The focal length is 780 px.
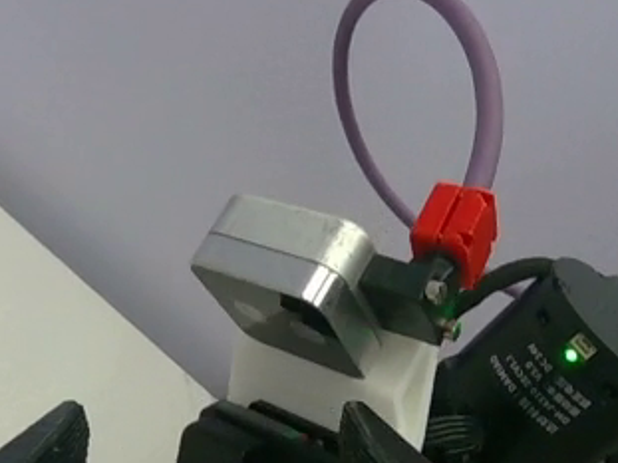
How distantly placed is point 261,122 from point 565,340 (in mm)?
572

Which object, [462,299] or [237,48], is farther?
[237,48]

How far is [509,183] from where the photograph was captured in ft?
2.395

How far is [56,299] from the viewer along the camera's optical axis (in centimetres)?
74.5

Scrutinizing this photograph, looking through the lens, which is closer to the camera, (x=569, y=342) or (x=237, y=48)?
(x=569, y=342)

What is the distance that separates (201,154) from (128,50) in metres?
0.124

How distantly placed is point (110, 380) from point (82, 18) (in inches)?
14.15

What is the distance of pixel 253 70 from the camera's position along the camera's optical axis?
760 millimetres

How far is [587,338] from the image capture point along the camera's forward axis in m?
0.223

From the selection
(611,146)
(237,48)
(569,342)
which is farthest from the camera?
(237,48)

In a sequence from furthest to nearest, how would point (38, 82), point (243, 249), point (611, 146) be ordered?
point (38, 82) > point (611, 146) > point (243, 249)

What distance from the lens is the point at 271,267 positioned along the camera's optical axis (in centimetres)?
17.8

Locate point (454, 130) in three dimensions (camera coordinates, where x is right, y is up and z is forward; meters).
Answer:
(0.130, 0.090, 0.730)

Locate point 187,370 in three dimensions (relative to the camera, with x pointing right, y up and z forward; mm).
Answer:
(-136, -155, 849)

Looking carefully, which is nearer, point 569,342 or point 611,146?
point 569,342

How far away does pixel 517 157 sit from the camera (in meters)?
0.723

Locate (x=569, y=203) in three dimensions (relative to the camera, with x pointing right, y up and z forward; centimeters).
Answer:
(23.2, 2.3, 72.3)

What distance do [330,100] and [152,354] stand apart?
30.9 centimetres

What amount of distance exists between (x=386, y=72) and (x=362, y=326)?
574 millimetres

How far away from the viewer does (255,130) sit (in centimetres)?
77.2

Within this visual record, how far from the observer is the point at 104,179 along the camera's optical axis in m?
0.816

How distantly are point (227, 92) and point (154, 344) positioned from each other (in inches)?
10.52

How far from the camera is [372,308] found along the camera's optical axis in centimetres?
18.4
